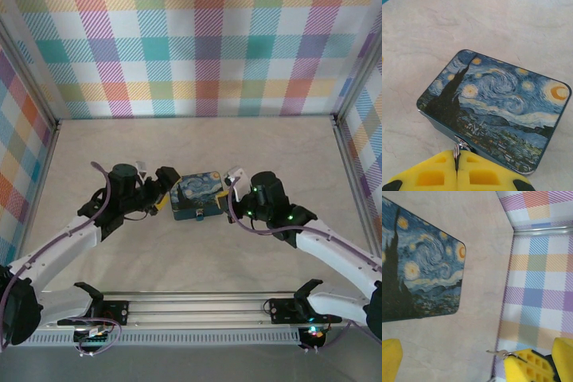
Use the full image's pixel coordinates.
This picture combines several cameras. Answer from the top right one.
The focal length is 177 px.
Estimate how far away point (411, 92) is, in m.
0.37
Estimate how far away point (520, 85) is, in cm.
23.4
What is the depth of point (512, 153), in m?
0.19
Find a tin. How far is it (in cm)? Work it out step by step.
Location: (501, 98)
Endpoints: (436, 78), (552, 133)
Apparent size = √((552 − 436)² + (133 − 78)²) = 128 px
Actual size ≈ 17.2 cm
Depth = focal length × actual size ÷ apparent size = 177 × 17.2 ÷ 128 = 23.8 cm
